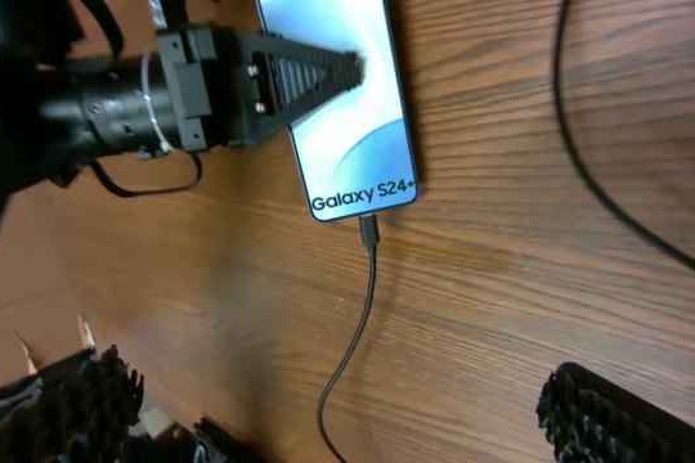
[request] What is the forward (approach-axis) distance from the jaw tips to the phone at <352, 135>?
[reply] About 19.6 cm.
